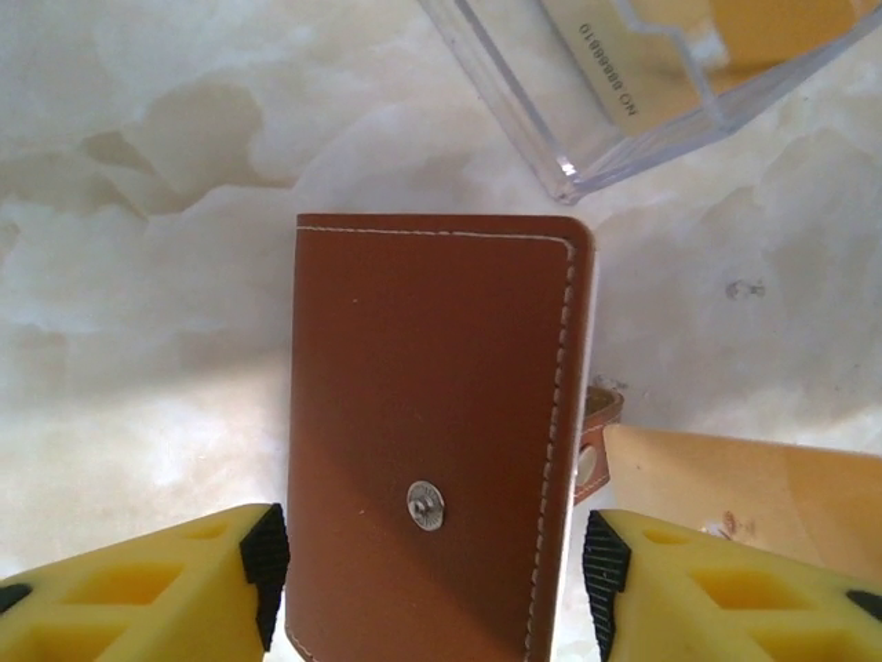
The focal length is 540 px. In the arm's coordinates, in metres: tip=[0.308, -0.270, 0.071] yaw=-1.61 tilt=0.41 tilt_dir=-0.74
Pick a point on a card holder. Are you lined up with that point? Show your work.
Card holder: pixel (438, 378)
Where the gripper would land: (436, 533)
Offset right in the picture ~ 0.001 m
Offset up in the picture ~ 0.027 m
Picture right, in the arm's axes = (cos(yaw), sin(yaw)) = (cos(-1.61), sin(-1.61)) = (-0.039, -0.999)
Picture up, in the arm's axes = (-sin(yaw), cos(yaw)) = (0.999, -0.039)
Move = offset right * picture right + offset up * picture up = 0.001 * (-0.039, -0.999) + 0.027 * (0.999, -0.039) = (0.027, -0.002) m
Goal = tip + move = (0.308, -0.270) + (0.027, -0.002) = (0.335, -0.272) m
Length of the move = sqrt(0.027**2 + (-0.002)**2) = 0.027 m
Lined up (within 0.02 m)? 0.027 >= 0.02, so no
